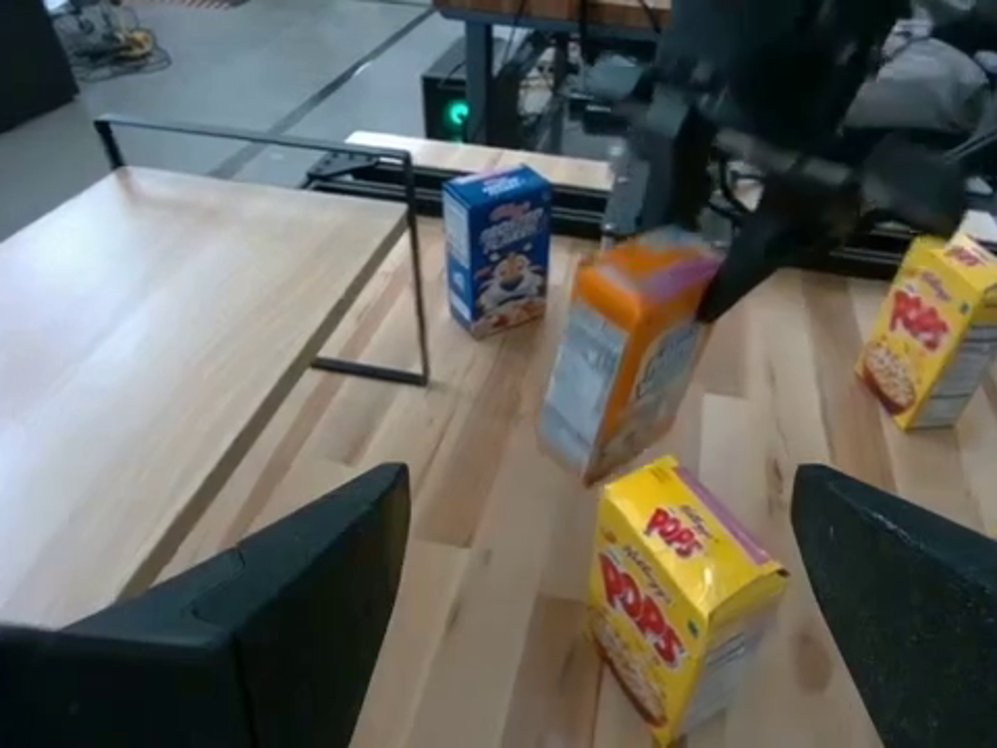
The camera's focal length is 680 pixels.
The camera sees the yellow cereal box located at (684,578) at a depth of 25 centimetres.
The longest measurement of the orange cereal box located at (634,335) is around 13 centimetres.
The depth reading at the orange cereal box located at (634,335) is 29 centimetres.
